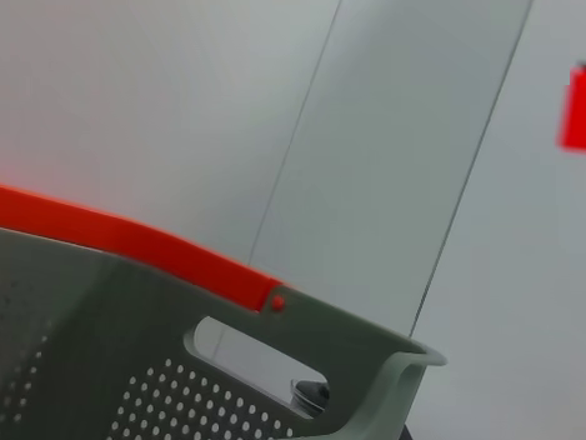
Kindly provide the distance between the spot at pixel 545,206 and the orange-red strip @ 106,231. 58.0cm
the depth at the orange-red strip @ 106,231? 48.6cm
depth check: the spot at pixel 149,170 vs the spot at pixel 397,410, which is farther The spot at pixel 149,170
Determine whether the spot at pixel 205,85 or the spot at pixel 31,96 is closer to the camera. The spot at pixel 31,96
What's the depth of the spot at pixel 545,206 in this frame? 89.1cm
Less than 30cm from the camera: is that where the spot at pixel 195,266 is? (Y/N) N
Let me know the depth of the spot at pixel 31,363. 47.0cm
